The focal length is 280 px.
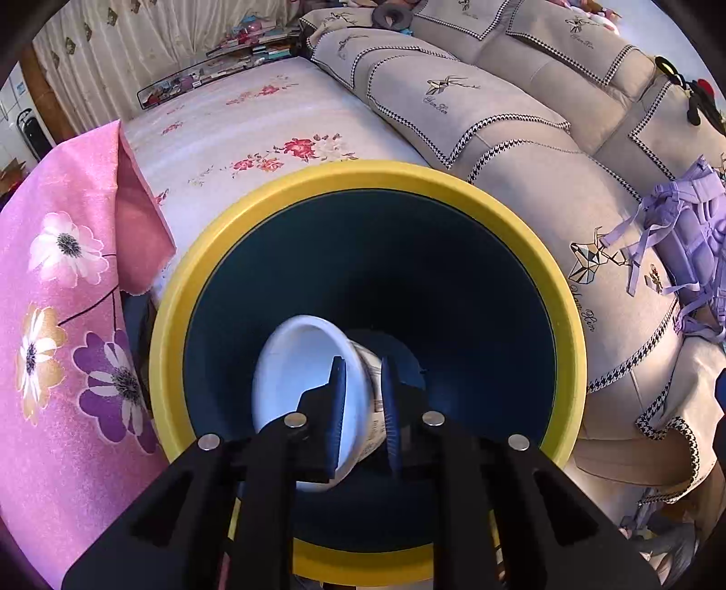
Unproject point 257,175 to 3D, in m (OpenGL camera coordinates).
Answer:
(-0.345, 0.413, -0.824)

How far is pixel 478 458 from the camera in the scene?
59mm

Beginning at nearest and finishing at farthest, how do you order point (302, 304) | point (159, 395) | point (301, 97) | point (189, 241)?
point (159, 395) → point (302, 304) → point (189, 241) → point (301, 97)

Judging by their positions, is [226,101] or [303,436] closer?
[303,436]

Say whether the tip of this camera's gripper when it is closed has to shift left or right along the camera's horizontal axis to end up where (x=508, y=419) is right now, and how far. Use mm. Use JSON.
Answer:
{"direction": "right", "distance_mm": 96}

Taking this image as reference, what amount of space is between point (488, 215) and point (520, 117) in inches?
29.10

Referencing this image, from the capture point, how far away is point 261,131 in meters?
0.955

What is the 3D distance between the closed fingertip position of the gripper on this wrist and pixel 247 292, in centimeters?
9.4

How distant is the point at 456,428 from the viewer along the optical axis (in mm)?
71

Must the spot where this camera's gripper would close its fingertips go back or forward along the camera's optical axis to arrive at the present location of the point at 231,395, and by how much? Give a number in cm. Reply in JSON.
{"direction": "forward", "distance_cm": 2.7}

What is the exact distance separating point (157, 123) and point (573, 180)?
2.016m

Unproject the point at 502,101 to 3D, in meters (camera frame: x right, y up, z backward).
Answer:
(0.426, 0.594, -0.602)

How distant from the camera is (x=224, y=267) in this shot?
14.9 cm

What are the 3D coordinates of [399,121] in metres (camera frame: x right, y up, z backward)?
(0.138, 0.624, -0.833)

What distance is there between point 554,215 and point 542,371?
19.95 inches

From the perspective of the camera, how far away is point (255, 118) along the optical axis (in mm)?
1011

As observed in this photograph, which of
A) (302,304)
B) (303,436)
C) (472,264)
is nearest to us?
(303,436)

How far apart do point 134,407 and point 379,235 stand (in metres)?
0.192

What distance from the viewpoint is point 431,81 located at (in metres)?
0.667

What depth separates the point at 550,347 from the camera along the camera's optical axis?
136 mm

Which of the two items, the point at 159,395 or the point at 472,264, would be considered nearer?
the point at 159,395

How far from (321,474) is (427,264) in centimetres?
17.5

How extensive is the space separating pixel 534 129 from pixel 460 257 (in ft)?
2.436

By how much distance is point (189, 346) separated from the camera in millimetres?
129

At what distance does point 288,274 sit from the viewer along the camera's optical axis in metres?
0.196

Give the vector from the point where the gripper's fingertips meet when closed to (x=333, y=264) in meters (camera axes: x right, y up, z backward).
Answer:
(-0.021, 0.061, -0.083)

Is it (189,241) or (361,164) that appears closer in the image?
(361,164)
